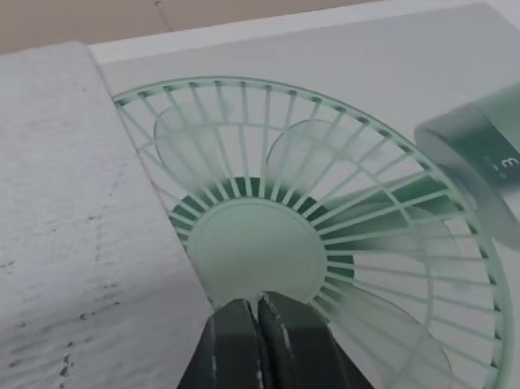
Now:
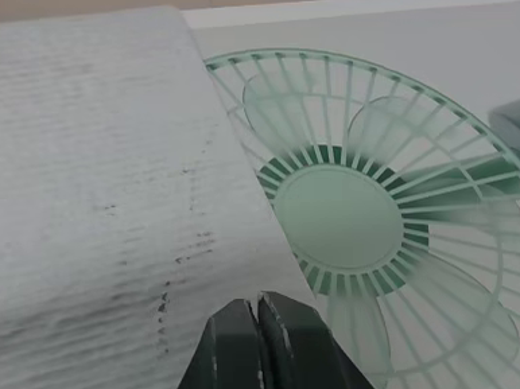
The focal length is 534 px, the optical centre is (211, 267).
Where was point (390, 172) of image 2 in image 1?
[311, 202]
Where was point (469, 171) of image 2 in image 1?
[395, 193]
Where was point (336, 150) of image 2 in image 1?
[253, 181]
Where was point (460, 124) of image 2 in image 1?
[384, 144]
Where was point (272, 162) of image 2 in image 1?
[186, 200]
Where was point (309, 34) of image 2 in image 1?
[226, 60]
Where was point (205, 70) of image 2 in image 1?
[113, 107]
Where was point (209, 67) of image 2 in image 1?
[118, 104]
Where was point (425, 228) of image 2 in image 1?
[349, 259]
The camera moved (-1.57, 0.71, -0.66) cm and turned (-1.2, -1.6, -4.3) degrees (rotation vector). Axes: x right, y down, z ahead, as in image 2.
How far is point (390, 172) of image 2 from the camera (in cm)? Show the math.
Match in image 1: (311, 202)
Lens distortion: small
With the camera's turn undone = (311, 202) rotated by (1.2, 1.6, 4.3) degrees = (332, 199)
Disparity in x = 332 − 390 = -58 px
Pixels from centre = 332 − 211 = 121 px
Depth = (focal length × move right − pixels from centre × move ahead) ÷ disparity = (534 × (-1.57) − 121 × (-0.66)) ÷ (-58) = (-838.38 − (-79.86)) ÷ (-58) = -758.52 ÷ (-58) = 13.1 cm
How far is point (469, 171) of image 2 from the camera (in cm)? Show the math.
Match in image 1: (395, 193)
Lens distortion: small
With the camera's turn undone = (395, 193) rotated by (1.2, 1.6, 4.3) degrees = (418, 196)
Disparity in x = 418 − 469 = -51 px
Pixels from centre = 418 − 211 = 207 px
Depth = (focal length × move right − pixels from centre × move ahead) ÷ disparity = (534 × (-1.57) − 207 × (-0.66)) ÷ (-51) = (-838.38 − (-136.62)) ÷ (-51) = -701.76 ÷ (-51) = 13.8 cm
